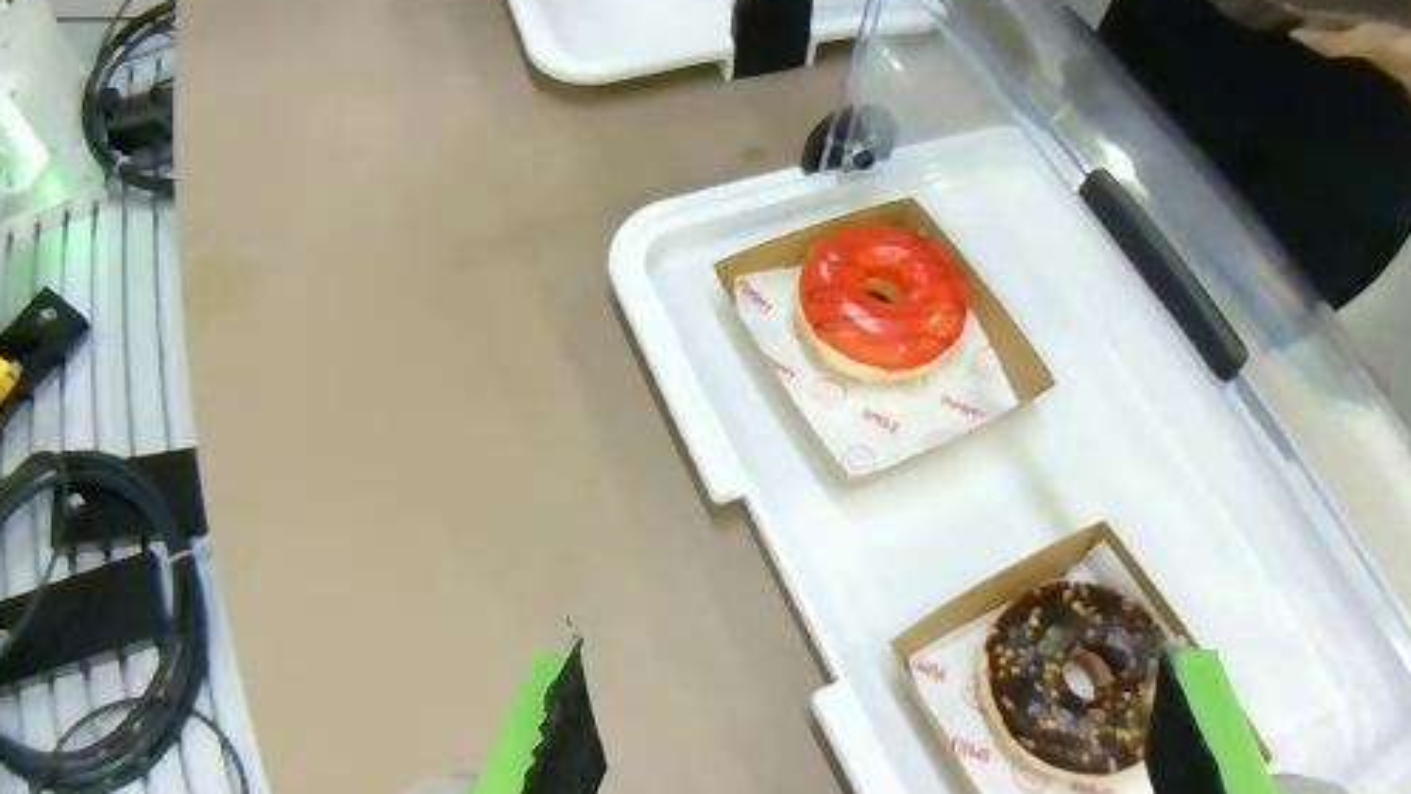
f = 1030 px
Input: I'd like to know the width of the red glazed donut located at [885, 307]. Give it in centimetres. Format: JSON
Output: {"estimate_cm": 9}
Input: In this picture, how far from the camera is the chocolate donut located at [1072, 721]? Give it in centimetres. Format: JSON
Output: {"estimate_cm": 42}
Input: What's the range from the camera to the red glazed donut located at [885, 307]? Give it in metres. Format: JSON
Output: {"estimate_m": 0.53}
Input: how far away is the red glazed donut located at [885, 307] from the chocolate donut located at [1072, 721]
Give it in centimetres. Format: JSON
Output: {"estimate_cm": 23}
